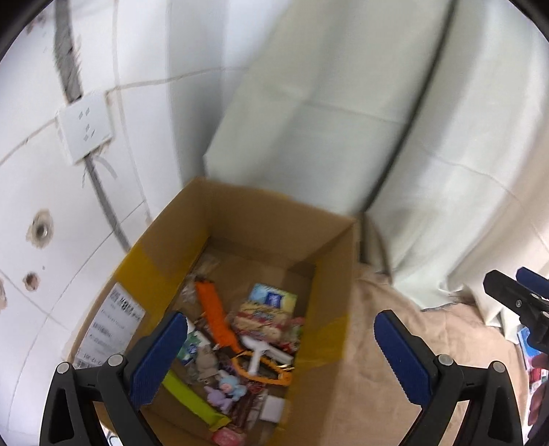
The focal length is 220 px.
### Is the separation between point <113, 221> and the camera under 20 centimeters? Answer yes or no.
no

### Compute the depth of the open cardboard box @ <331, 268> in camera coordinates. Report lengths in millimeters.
About 311 millimeters.

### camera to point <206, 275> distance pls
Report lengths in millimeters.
Looks like 370 millimeters.

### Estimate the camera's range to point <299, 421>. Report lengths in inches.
Roughly 7.0 inches.

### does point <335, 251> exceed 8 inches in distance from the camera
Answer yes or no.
yes

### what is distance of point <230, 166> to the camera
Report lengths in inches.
13.0 inches.

